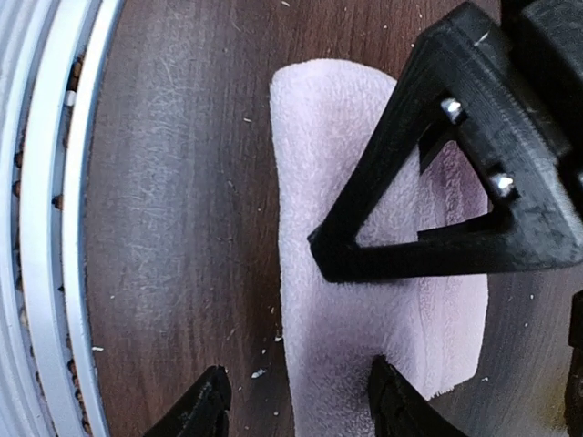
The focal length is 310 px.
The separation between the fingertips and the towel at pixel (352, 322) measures 0.027 m.
